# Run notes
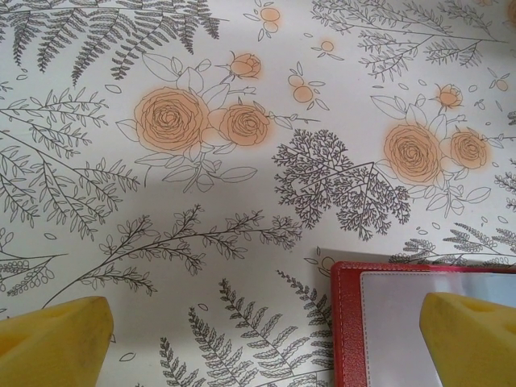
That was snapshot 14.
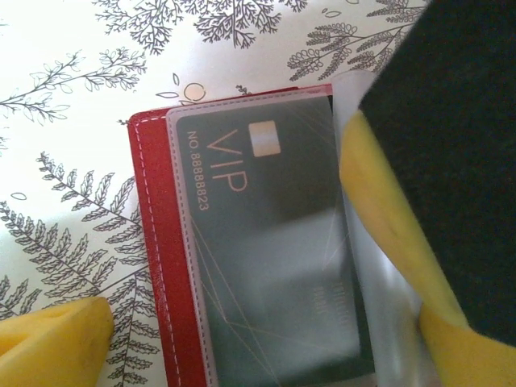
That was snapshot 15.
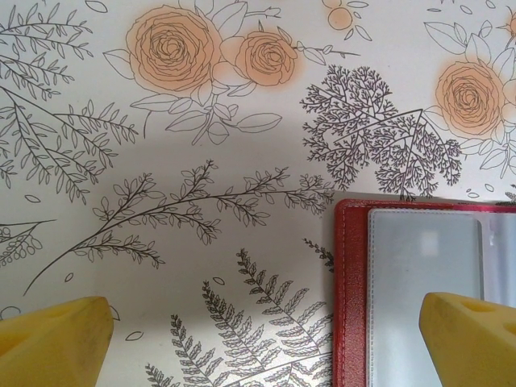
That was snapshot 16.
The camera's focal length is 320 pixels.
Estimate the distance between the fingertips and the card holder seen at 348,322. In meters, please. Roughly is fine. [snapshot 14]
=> 0.07 meters
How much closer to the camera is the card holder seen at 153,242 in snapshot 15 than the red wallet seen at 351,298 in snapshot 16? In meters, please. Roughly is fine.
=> 0.04 meters
